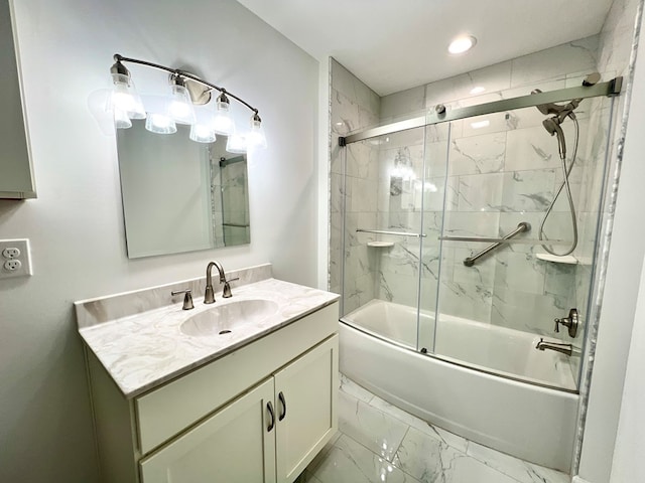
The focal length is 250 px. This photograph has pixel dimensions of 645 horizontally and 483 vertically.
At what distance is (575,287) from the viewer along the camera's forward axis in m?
1.55

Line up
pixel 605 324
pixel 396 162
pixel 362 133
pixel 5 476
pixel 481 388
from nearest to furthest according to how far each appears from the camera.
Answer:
pixel 5 476, pixel 605 324, pixel 481 388, pixel 362 133, pixel 396 162

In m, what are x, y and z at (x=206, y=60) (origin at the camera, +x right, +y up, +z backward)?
(-0.56, 0.87, -1.19)

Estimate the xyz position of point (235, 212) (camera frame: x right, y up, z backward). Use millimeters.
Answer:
(-479, 158, -1363)

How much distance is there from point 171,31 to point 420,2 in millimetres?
1240

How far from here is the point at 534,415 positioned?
1.24 metres

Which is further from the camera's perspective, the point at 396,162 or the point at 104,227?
the point at 396,162

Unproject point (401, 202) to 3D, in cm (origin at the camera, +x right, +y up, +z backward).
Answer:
(74, 36, -233)

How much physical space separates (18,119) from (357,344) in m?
1.94

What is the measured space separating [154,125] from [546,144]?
2365mm

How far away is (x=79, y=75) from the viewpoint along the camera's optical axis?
85 cm

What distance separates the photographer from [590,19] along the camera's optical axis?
1.40 m

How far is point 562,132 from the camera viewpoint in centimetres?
162

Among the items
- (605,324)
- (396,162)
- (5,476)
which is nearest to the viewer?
(5,476)

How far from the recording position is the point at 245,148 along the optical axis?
1364 millimetres

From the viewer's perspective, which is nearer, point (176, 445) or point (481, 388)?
point (176, 445)

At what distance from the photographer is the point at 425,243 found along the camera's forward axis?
2.18m

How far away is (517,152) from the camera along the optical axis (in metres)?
1.83

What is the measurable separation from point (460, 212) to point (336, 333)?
61.1 inches

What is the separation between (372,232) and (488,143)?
3.78ft

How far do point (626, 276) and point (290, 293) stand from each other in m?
1.39

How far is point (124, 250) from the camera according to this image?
0.98m

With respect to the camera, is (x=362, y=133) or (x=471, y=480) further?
(x=362, y=133)
